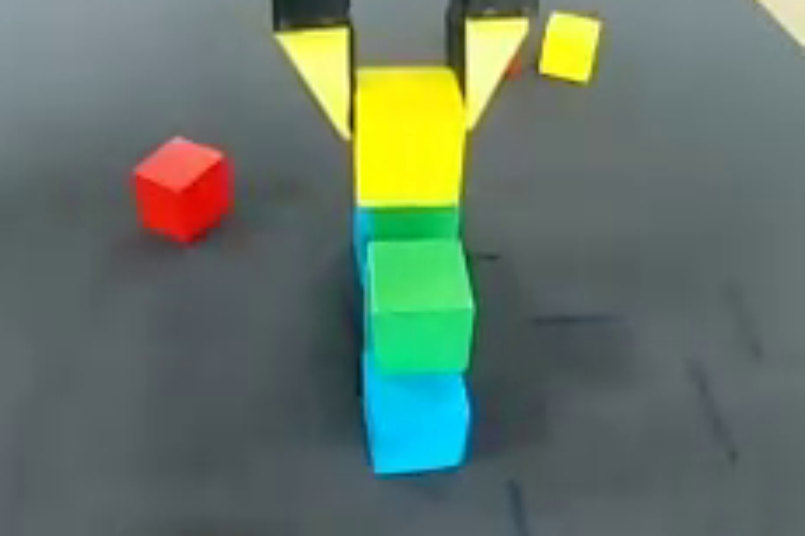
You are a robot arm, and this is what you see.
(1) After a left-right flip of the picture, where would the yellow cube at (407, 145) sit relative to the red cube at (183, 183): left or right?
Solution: left
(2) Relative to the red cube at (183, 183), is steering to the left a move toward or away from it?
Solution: toward
